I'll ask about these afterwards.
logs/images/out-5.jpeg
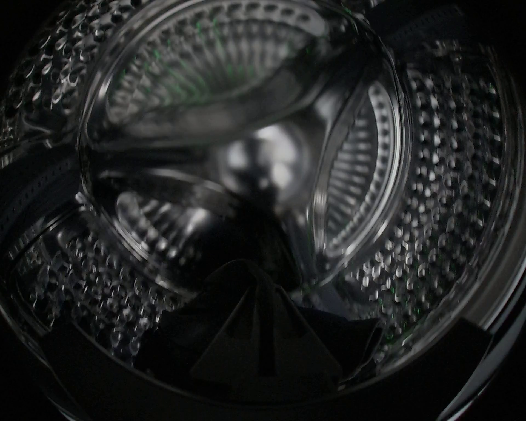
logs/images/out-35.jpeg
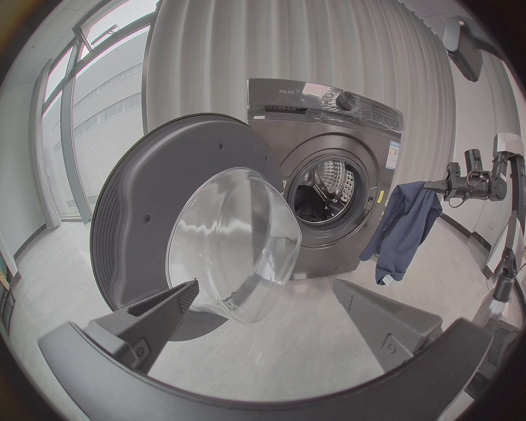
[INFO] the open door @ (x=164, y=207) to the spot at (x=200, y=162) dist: 7 centimeters
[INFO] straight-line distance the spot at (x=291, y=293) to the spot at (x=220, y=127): 72 centimeters
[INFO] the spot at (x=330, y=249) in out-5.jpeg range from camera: 23 centimeters
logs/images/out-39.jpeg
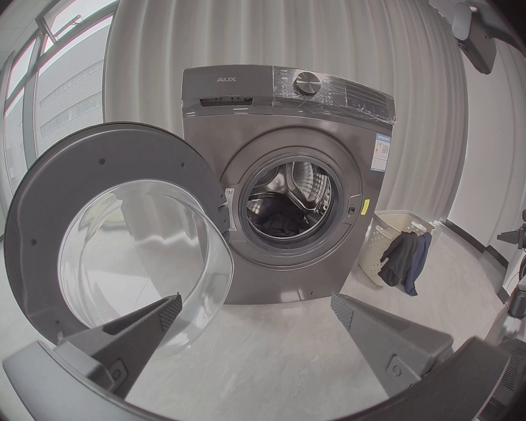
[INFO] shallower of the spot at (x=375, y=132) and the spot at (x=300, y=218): The spot at (x=375, y=132)
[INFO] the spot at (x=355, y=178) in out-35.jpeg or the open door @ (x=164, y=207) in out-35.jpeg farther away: The spot at (x=355, y=178) in out-35.jpeg
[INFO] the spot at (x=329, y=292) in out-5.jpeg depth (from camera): 23 centimeters
